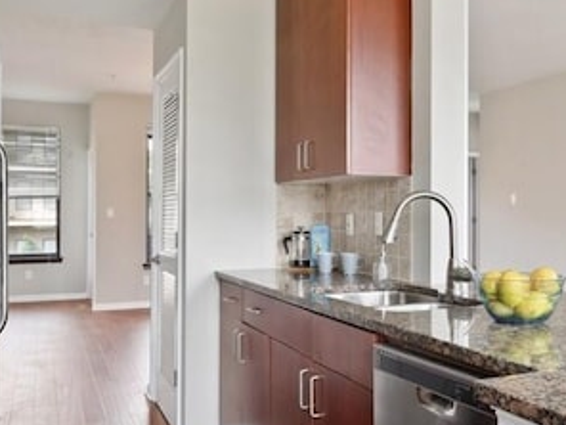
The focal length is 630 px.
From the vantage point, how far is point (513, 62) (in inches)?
252

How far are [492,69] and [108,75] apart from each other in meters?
4.27

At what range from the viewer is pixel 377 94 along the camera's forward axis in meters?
2.72

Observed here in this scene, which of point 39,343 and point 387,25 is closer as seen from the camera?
point 387,25

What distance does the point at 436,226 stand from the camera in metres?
2.61

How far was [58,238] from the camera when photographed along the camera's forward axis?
909 centimetres

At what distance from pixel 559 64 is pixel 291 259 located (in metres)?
4.41

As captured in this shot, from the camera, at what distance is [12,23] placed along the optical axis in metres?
5.29

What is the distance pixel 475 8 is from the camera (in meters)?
4.78

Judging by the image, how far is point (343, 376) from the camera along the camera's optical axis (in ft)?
6.60

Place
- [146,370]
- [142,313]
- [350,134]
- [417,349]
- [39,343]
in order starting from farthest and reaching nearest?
[142,313] > [39,343] > [146,370] > [350,134] > [417,349]

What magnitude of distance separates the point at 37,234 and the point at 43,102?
181 cm

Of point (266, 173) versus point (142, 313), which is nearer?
point (266, 173)

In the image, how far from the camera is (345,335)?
6.54ft

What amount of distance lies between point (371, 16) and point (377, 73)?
25cm

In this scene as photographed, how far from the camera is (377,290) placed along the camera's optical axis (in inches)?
103

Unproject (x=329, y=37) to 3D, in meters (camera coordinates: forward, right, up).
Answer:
(2.84, 0.22, 0.79)

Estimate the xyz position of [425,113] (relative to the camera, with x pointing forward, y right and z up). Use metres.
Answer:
(2.64, 0.62, 0.42)

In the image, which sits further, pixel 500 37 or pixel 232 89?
pixel 500 37

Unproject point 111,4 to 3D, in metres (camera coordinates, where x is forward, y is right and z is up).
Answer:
(4.02, -1.05, 1.29)

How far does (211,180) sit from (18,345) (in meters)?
3.63

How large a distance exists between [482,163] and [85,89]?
513 centimetres

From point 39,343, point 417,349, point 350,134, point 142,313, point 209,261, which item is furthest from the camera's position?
point 142,313
